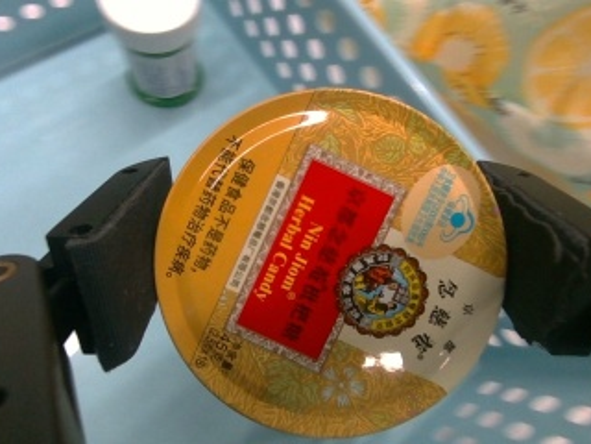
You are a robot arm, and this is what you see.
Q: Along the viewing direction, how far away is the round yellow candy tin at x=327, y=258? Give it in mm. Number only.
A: 73
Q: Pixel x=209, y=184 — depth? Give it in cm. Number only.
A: 7.3
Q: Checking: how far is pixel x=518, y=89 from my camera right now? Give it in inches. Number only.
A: 7.5
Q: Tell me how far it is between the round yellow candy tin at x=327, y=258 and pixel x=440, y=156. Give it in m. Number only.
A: 0.028
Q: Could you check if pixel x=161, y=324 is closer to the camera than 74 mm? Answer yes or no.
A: No.
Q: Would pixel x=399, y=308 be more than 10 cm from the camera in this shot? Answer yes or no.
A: No.
